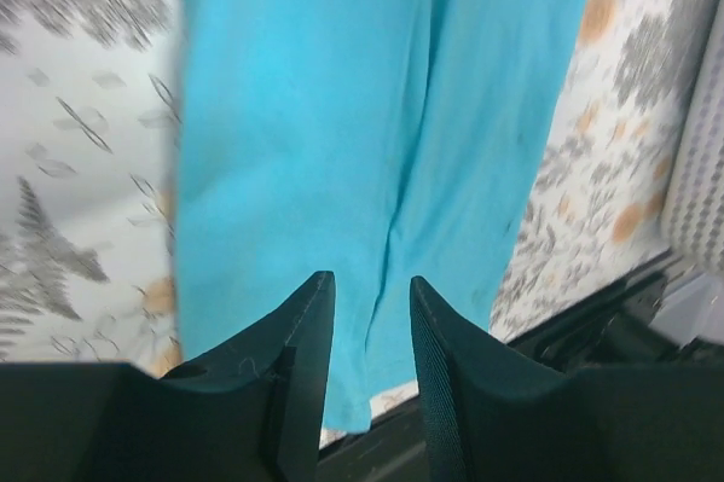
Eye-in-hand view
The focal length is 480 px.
Question: distance from fingertips to the teal fabric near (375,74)?
Answer: Approximately 99 mm.

